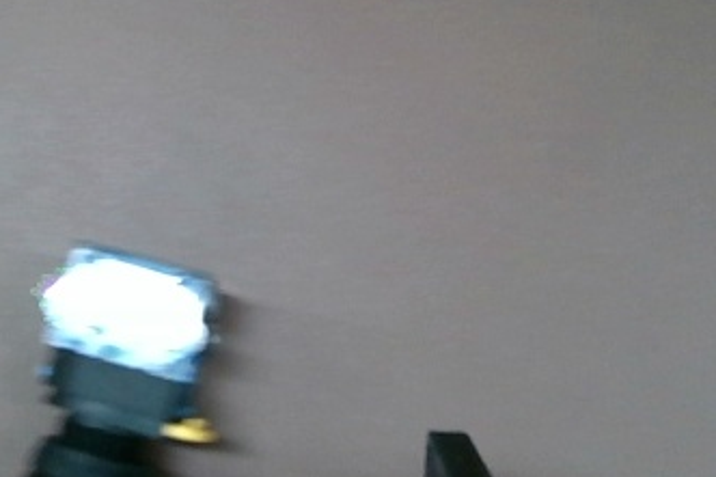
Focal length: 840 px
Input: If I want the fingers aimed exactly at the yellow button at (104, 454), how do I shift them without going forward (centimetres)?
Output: left 2.0 cm and down 1.2 cm
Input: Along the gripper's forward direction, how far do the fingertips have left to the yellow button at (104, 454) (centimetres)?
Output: 2.1 cm
